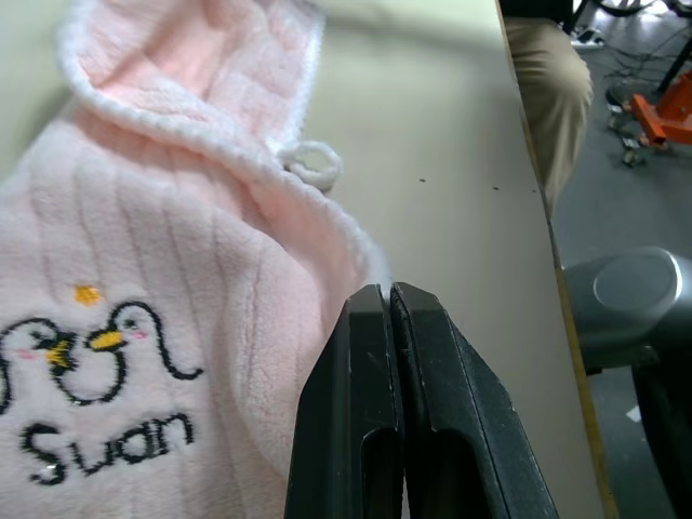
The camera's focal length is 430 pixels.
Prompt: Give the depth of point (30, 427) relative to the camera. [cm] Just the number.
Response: 10.4

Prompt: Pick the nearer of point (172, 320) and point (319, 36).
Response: point (172, 320)

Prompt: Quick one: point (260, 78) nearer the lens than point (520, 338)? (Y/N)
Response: N

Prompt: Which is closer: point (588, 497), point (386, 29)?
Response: point (588, 497)

